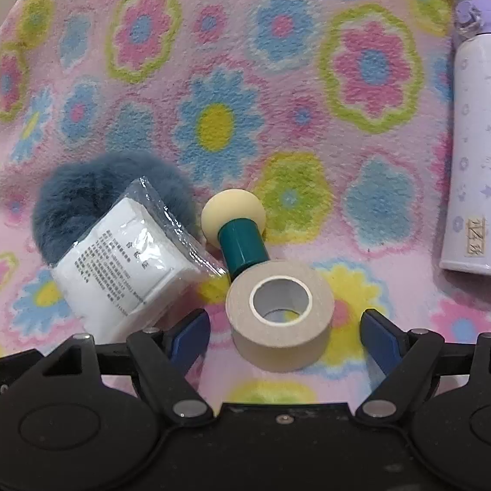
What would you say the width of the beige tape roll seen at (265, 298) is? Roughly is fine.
2 in
